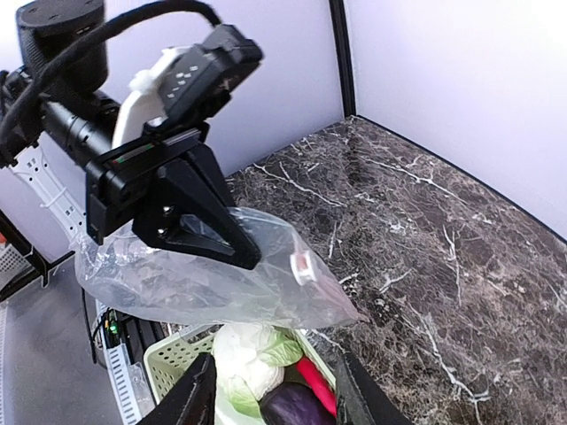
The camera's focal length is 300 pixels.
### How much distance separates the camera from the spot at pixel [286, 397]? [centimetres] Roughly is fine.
31

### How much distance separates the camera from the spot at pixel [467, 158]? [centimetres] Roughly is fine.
60

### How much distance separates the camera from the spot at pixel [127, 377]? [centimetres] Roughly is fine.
42

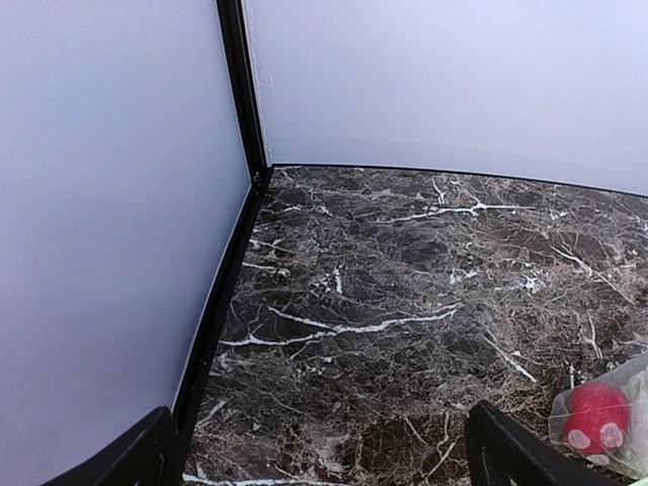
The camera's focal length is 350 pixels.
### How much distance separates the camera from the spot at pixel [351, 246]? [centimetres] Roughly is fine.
47

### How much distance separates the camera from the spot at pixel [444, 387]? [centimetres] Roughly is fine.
33

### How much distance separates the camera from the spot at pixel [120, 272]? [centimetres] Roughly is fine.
28

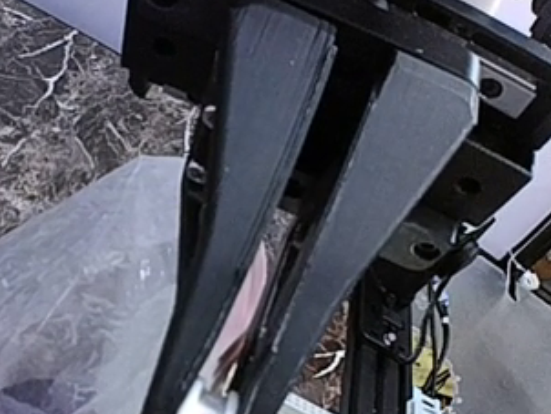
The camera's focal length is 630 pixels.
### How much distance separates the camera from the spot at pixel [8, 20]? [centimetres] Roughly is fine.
65

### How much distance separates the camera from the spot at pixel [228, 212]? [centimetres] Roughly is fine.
10

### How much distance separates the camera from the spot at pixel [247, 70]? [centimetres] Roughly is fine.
11

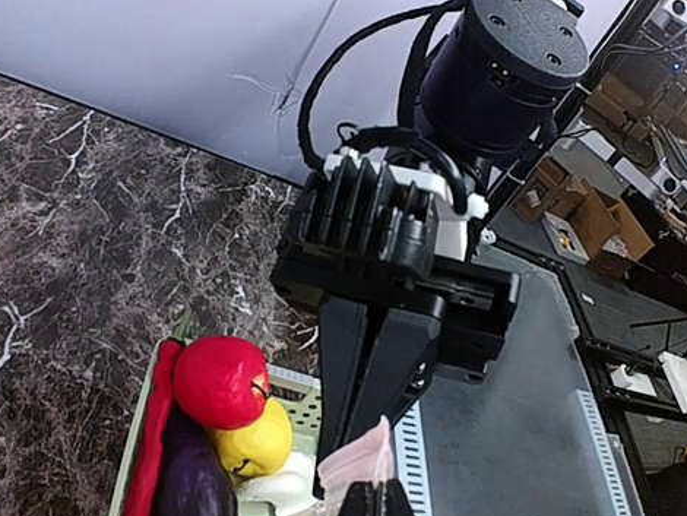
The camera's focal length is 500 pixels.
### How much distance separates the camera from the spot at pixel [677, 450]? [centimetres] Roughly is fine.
206

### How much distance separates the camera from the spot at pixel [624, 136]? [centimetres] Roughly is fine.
77

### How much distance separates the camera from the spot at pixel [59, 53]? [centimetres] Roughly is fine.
70

